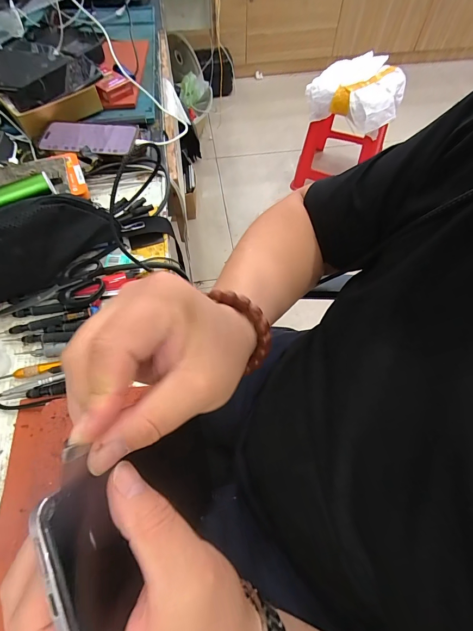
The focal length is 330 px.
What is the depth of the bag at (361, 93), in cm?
132.0
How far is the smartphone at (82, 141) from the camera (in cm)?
56.7
